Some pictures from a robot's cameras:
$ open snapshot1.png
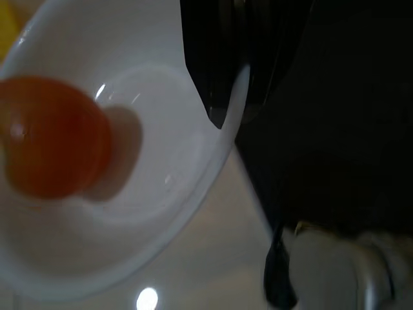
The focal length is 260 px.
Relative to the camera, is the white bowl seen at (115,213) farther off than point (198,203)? yep
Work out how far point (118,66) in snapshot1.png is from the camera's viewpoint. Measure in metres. 0.160 m
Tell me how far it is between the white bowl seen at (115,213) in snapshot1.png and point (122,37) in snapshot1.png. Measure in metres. 0.105 m
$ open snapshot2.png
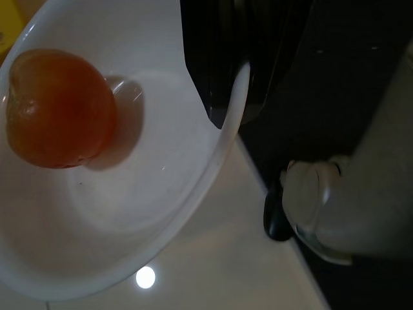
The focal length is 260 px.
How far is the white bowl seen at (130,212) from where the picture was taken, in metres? 0.130 m
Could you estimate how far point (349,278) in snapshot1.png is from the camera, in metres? 0.221 m
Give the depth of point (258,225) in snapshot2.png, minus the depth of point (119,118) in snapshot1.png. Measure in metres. 0.438 m
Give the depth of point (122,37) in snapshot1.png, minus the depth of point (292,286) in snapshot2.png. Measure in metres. -0.396 m
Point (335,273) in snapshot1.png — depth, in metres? 0.239 m
